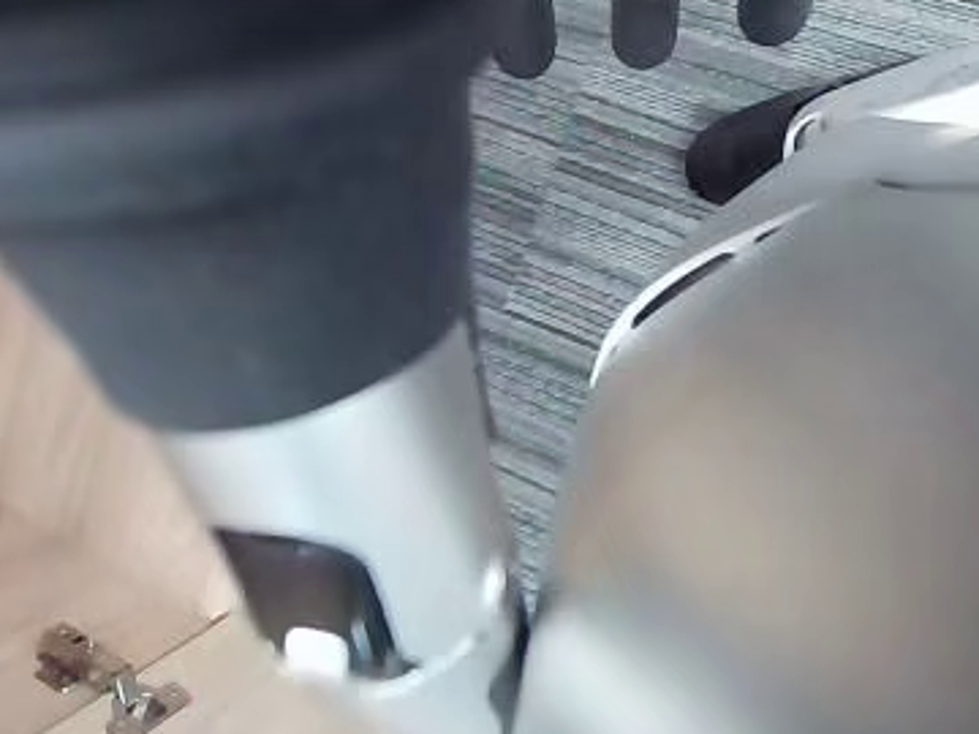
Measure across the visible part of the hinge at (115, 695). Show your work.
Physical size: about 9.5 cm
Edges: (36, 651), (162, 721)
Apparent size = sqrt((162 - 36)^2 + (721 - 651)^2) = 144 px
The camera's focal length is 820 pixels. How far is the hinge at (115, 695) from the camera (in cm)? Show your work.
Depth = focal length * physical size / apparent size = 820 * 9.5 / 144 = 54.1 cm
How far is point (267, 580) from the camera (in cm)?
6.7
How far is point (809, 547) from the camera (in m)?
0.081
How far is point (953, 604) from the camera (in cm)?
7.3
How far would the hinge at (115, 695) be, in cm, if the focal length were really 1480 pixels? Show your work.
Depth = focal length * physical size / apparent size = 1480 * 9.5 / 144 = 97.6 cm
